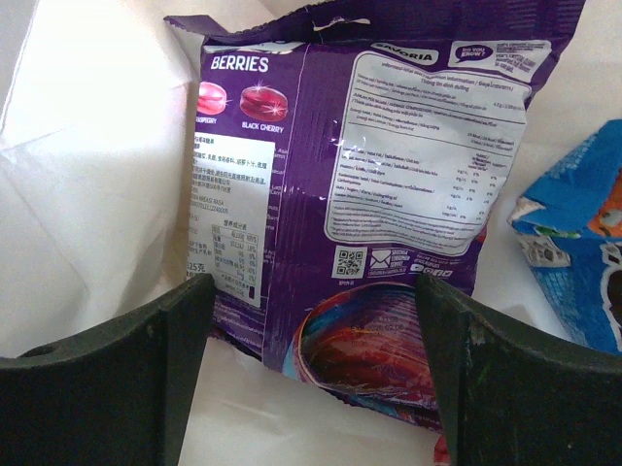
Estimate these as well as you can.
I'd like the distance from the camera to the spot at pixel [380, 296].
13.4 centimeters
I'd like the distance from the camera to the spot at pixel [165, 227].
17.7 centimeters
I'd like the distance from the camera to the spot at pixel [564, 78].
17.1 centimeters
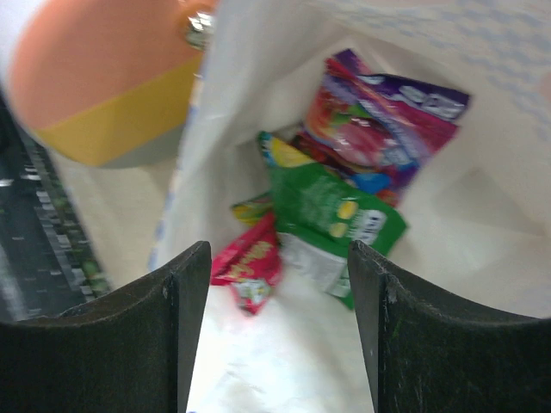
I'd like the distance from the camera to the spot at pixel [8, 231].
33.3 centimeters
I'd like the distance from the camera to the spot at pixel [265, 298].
34.2 centimeters
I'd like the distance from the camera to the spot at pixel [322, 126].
33.1 centimeters
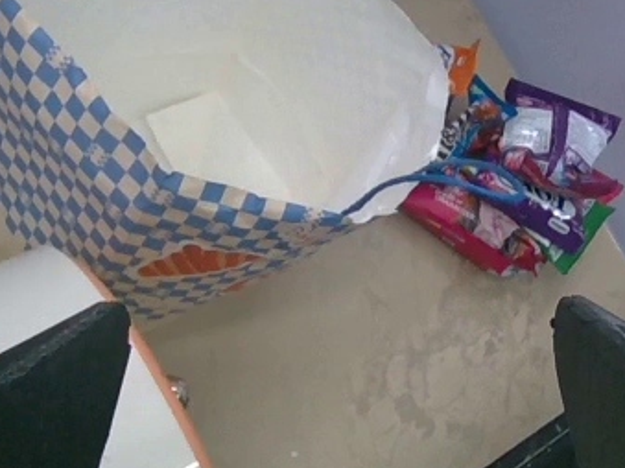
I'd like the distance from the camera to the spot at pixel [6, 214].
48.4 centimeters
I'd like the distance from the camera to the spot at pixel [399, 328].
71.1 centimeters
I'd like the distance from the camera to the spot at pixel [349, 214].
40.2 centimeters
